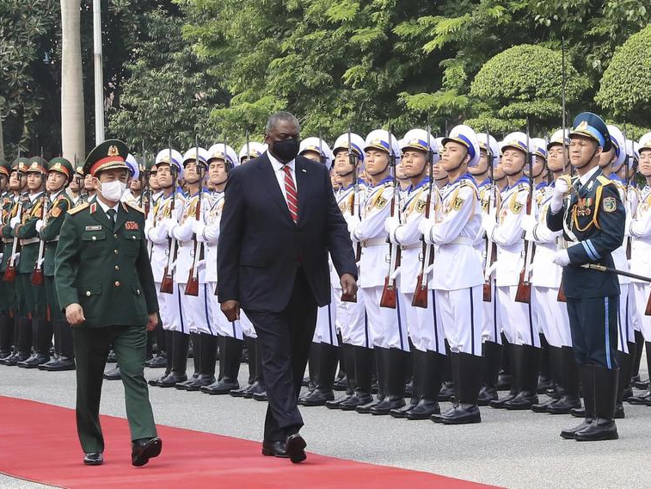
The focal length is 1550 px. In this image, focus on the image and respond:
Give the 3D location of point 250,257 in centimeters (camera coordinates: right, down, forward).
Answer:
(-44, 8, 919)

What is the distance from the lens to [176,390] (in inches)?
537

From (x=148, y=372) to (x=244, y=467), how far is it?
6623mm

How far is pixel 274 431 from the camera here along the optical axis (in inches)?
364

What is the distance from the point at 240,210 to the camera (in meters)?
9.22

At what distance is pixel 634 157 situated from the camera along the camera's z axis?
525 inches

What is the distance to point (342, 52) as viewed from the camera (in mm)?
25327

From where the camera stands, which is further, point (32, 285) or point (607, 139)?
point (32, 285)

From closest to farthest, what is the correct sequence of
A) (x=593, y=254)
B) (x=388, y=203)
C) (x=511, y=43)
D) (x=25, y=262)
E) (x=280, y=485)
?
(x=280, y=485)
(x=593, y=254)
(x=388, y=203)
(x=25, y=262)
(x=511, y=43)

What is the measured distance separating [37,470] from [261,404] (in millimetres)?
3827

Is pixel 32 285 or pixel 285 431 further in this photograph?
pixel 32 285

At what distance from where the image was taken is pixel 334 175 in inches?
517

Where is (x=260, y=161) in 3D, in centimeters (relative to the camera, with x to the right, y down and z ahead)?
(-39, -50, 931)

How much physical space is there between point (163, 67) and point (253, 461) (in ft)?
90.3

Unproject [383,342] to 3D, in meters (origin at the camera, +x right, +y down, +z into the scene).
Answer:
(0.44, 0.74, 11.82)

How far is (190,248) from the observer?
13825 millimetres

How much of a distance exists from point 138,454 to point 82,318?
33.3 inches

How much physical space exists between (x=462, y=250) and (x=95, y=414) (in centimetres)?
321

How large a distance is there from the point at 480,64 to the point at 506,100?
1782 millimetres

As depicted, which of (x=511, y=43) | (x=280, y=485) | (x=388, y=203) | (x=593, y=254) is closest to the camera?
(x=280, y=485)

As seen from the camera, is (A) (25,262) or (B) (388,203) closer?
(B) (388,203)

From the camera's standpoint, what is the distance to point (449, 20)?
2314cm

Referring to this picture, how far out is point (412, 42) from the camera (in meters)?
24.9
